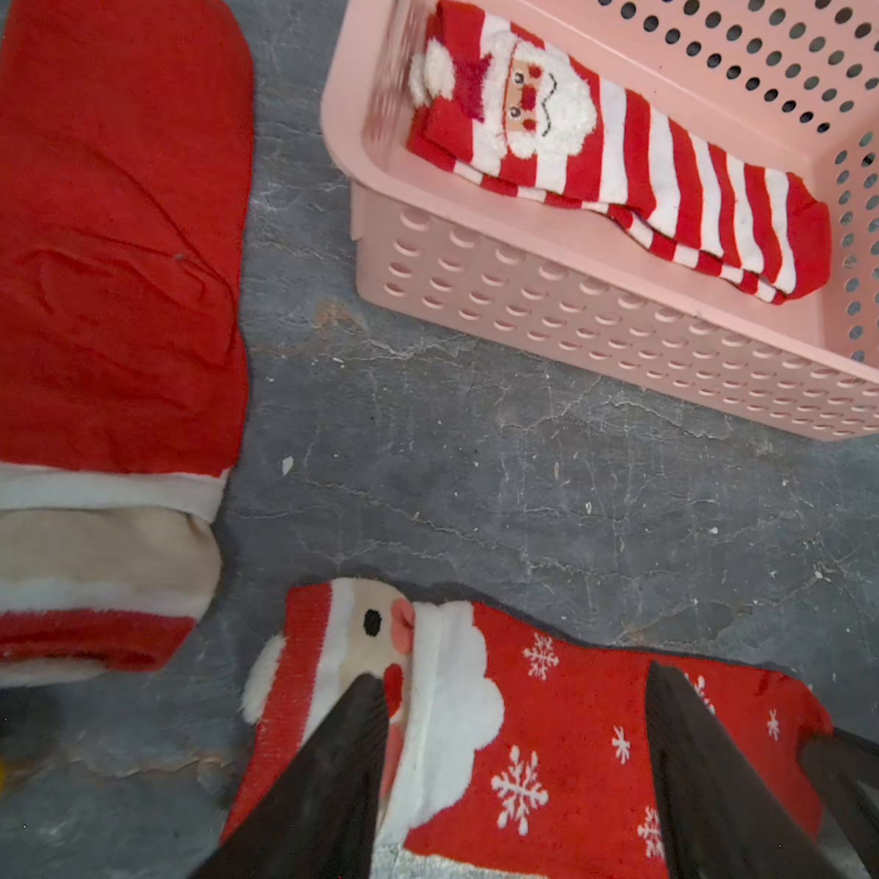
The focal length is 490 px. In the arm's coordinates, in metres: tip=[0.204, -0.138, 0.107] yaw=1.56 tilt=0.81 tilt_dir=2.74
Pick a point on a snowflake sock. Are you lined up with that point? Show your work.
Snowflake sock: pixel (517, 782)
Spot straight below the gripper: (424, 646)
Error right in the image ≈ 0.034 m
Error up in the image ≈ -0.044 m
Image right, in the arm's axes = (cos(yaw), sin(yaw)) = (cos(1.56), sin(1.56)) = (0.011, 1.000)
Image up, in the arm's axes = (-sin(yaw), cos(yaw)) = (-1.000, 0.011)
Move = error right × image right + error up × image up = 0.034 × (0.011, 1.000) + (-0.044) × (-1.000, 0.011) = (0.044, 0.034) m
Goal = tip + move = (0.204, -0.138) + (0.044, 0.034) = (0.248, -0.104) m
Length of the move = √(0.044² + 0.034²) = 0.056 m
Lined up (within 0.02 m)? 0.056 ≥ 0.02, so no
